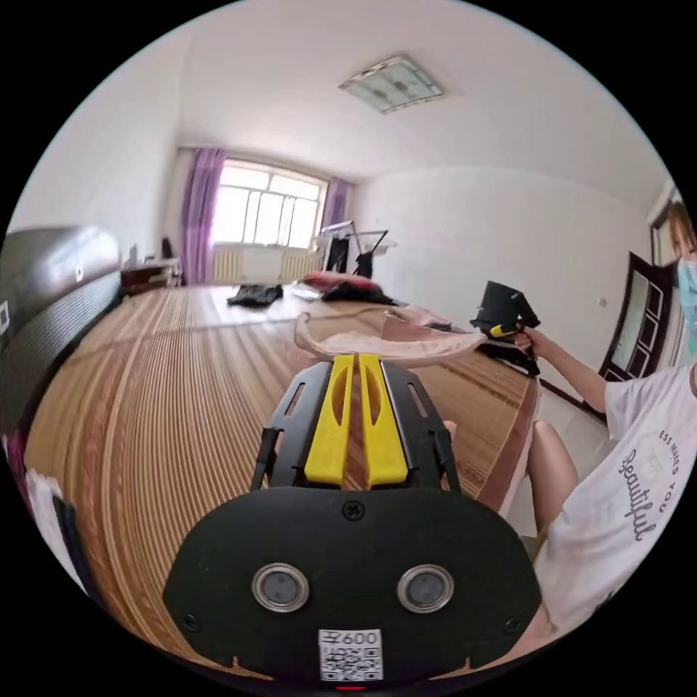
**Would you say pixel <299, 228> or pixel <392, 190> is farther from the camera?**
Pixel <299, 228> sits farther back.

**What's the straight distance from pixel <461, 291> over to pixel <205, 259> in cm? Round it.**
It's about 520 centimetres.

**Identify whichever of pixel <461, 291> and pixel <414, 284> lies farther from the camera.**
That's pixel <414, 284>.

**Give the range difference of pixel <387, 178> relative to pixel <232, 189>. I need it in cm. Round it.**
Close to 64 centimetres.

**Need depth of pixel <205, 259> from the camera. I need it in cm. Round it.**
346 centimetres from the camera.

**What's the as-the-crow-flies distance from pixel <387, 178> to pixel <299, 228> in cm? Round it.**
About 248 centimetres, straight-line.

